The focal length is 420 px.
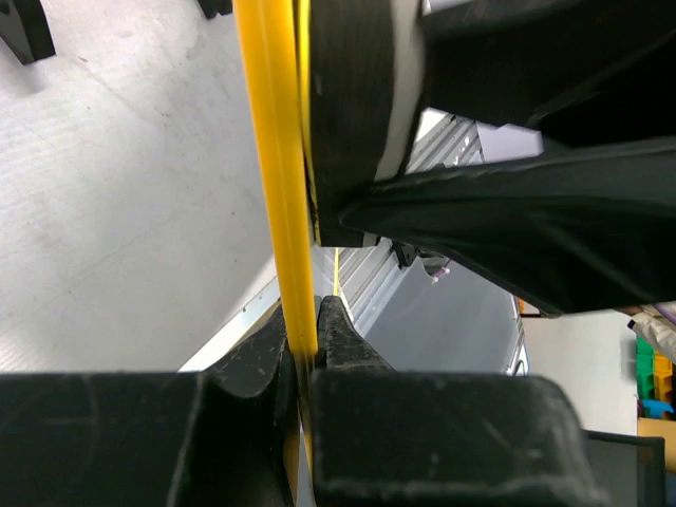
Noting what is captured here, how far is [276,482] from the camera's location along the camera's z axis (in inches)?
2.92

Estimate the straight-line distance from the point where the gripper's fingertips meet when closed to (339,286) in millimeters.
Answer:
291

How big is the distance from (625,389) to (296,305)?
9.711ft

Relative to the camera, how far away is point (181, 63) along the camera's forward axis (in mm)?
299

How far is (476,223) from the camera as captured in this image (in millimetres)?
79

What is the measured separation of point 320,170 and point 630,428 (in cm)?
290.2

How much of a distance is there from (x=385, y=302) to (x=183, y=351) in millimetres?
279

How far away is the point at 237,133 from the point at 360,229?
287 millimetres

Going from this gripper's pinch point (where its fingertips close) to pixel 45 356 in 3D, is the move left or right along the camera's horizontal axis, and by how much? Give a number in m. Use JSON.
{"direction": "left", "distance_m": 0.152}

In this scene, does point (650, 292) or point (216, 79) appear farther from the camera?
point (216, 79)

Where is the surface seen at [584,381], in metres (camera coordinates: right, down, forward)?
(1.523, 0.743, 2.456)

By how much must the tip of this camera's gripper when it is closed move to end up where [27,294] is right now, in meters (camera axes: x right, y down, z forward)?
(-0.157, 0.003, 0.072)

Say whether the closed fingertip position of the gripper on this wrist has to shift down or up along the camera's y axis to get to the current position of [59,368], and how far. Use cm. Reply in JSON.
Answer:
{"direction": "down", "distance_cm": 4.6}

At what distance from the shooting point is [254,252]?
0.35m

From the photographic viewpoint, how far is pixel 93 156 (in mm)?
249

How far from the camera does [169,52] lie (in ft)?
0.96

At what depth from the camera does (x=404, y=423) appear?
32 mm

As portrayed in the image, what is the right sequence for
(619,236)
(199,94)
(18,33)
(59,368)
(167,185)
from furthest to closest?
(199,94)
(167,185)
(59,368)
(18,33)
(619,236)

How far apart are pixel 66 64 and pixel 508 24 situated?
254 mm

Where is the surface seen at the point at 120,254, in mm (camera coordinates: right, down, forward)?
(-132, -2, 261)

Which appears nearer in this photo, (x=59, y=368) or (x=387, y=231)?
(x=387, y=231)

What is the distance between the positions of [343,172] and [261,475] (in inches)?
2.00

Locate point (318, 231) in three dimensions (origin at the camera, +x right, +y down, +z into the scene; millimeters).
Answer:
(-2, -5, 84)

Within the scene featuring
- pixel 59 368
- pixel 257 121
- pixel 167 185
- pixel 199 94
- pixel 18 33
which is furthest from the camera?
pixel 199 94

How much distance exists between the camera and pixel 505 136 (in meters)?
0.77

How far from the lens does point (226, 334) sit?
32.4 centimetres

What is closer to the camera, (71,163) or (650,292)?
(650,292)
